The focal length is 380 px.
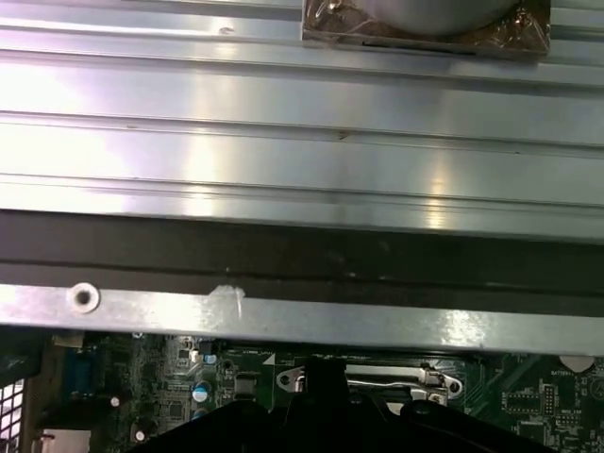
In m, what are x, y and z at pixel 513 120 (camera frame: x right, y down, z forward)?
(0.139, -0.072, 0.241)

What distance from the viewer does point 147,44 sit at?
23.9cm

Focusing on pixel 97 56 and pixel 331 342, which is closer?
pixel 331 342

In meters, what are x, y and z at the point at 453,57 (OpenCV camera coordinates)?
(0.101, -0.114, 0.243)

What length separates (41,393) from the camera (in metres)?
0.176

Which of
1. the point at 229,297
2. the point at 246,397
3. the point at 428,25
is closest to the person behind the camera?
the point at 229,297

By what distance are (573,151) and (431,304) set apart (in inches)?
9.65

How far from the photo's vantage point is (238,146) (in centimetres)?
23.9

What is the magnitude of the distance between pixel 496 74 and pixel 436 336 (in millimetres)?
241

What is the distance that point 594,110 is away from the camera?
24.2 cm

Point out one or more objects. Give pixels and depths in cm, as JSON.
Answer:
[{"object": "lever", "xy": [383, 385], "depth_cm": 20.4}]

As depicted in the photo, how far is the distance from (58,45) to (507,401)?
0.346m

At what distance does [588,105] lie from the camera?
242mm

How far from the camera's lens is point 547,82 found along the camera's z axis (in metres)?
0.243

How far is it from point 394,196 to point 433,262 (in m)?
0.185

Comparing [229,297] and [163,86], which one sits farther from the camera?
[163,86]

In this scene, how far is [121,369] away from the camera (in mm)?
203

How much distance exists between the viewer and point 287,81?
9.46 inches
